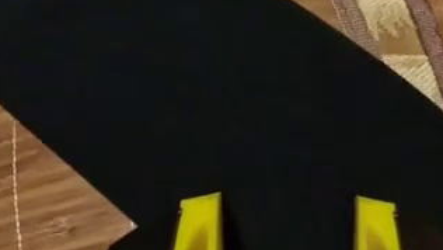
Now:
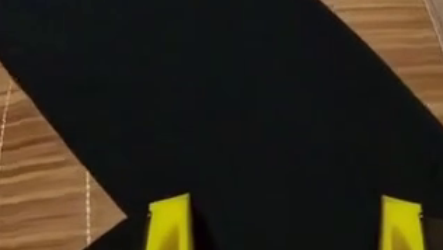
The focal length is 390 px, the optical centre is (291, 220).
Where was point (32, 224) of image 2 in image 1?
out of view
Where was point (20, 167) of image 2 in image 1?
out of view
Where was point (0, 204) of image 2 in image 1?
out of view
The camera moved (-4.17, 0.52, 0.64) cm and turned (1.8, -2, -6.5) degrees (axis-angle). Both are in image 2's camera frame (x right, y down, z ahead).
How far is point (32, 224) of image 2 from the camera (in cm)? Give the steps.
Match in image 1: out of view, so can't triangulate
Depth by eye ≈ 20.5 cm
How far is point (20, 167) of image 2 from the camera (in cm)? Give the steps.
Match in image 1: out of view, so can't triangulate
Depth by eye ≈ 21.2 cm
